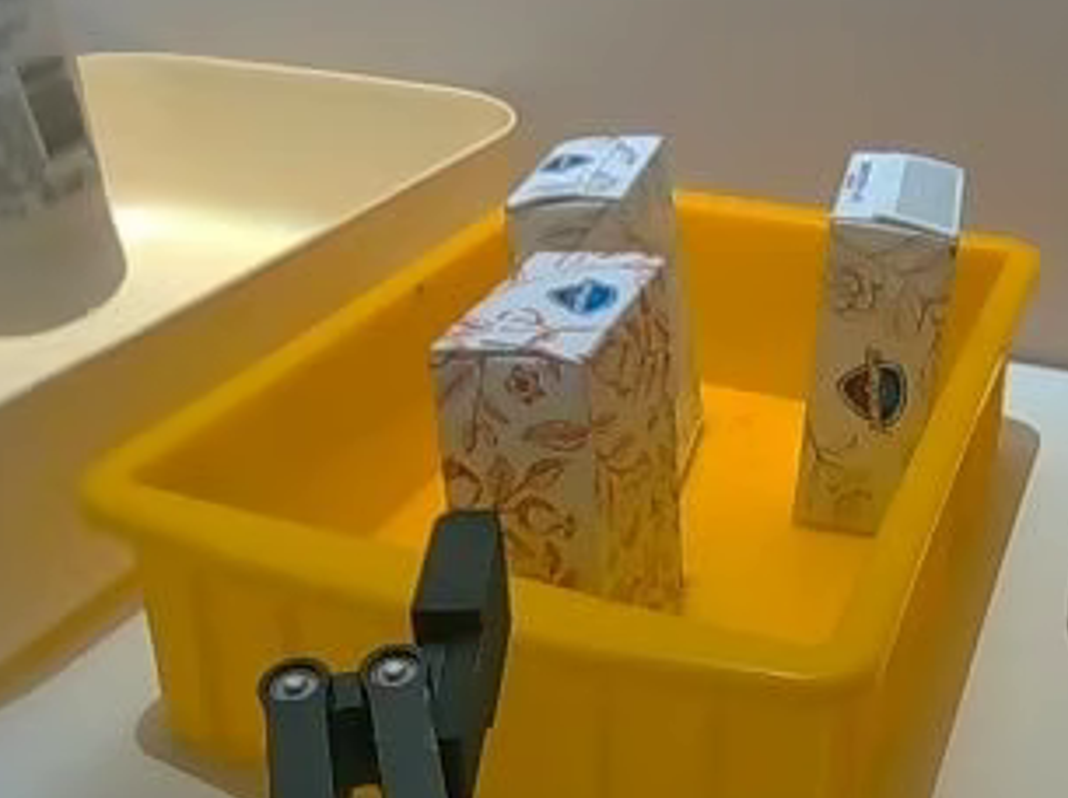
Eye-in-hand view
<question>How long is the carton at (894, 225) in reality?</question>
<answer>4.4in.</answer>
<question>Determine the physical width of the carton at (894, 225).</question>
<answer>1.3in.</answer>
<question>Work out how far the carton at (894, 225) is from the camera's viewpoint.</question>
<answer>14.6in.</answer>
